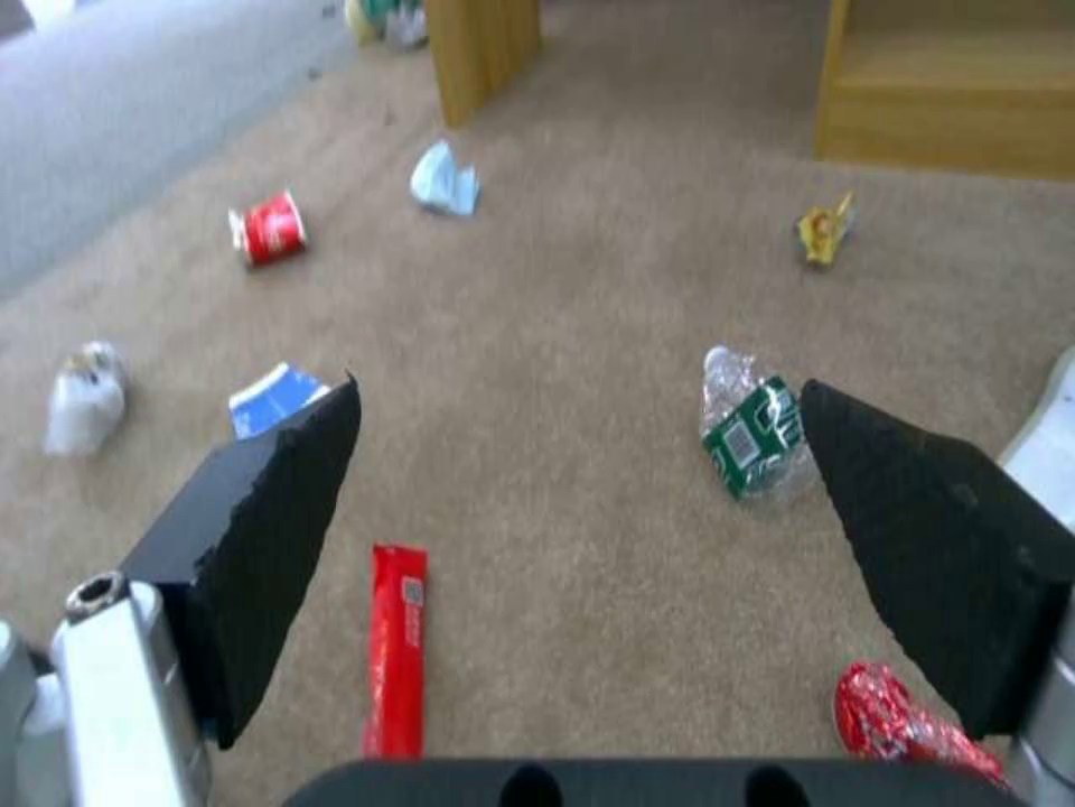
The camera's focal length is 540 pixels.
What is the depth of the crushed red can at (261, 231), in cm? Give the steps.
Actual size ≈ 10.8 cm
Edge pixels: (233, 242), (300, 218)
Apparent size = √((300 - 233)² + (242 - 218)²) = 71 px
Depth = focal length × actual size / apparent size = 540 × 10.8 / 71 = 82.1 cm
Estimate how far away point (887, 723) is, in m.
0.341
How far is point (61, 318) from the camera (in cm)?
90.2
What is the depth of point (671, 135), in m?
0.923
